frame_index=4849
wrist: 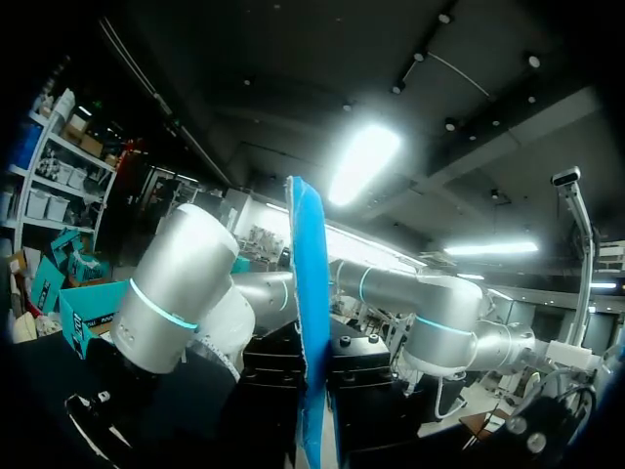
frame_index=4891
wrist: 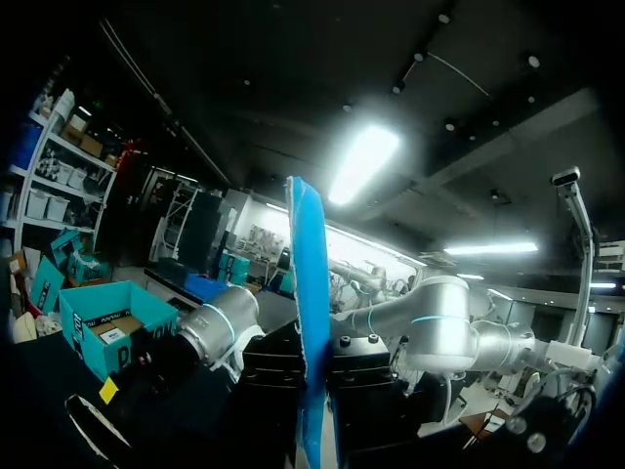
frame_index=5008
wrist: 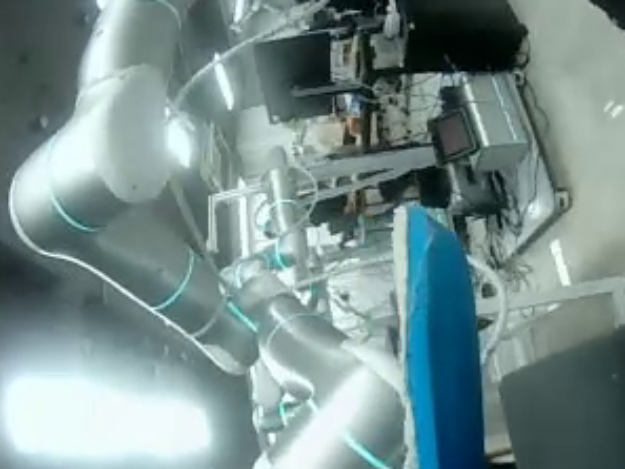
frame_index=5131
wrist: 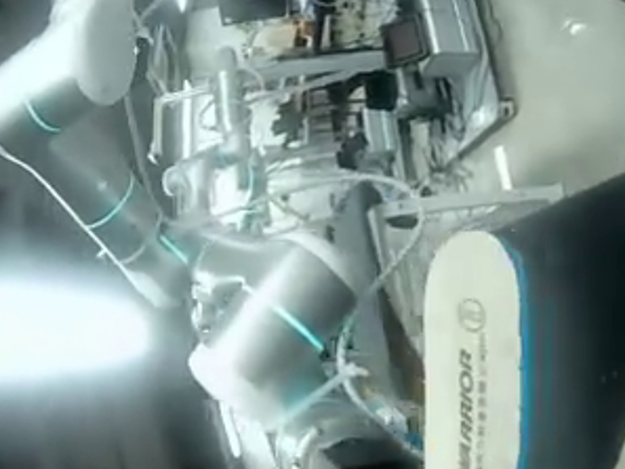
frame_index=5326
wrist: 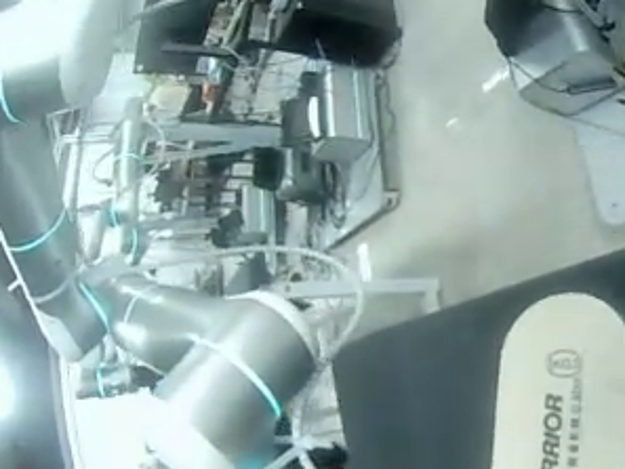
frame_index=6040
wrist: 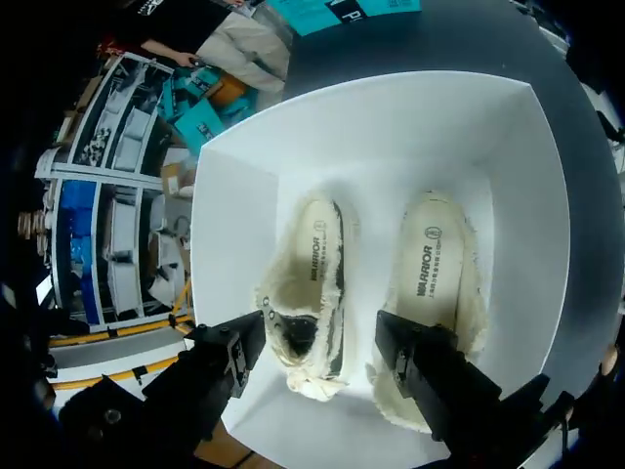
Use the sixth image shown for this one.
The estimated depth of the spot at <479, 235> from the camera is 18 cm.
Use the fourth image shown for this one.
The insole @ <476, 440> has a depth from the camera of 14 cm.
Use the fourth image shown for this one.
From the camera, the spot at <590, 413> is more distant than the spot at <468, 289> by 16 cm.
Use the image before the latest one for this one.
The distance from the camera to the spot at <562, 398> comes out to 16 cm.
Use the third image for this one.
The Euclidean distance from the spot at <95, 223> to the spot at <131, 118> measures 13 cm.
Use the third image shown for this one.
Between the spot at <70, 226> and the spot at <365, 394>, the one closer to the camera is the spot at <365, 394>.
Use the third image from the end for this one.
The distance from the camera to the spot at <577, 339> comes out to 33 cm.
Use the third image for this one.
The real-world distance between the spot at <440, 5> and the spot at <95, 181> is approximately 192 cm.
